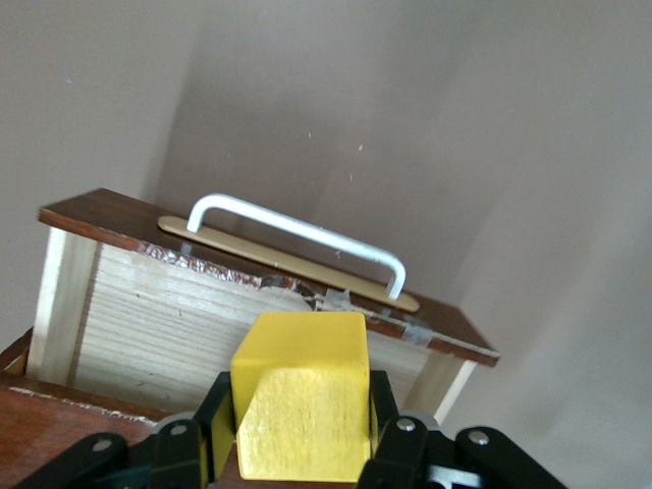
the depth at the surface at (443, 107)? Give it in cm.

40.2 cm.

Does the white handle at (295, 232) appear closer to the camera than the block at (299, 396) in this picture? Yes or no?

No.

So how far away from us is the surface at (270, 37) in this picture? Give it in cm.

37.1 cm.

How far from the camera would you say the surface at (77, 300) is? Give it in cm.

31.0 cm.

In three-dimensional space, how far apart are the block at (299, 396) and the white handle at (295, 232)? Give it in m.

0.160 m.

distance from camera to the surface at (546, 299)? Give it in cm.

49.0 cm.

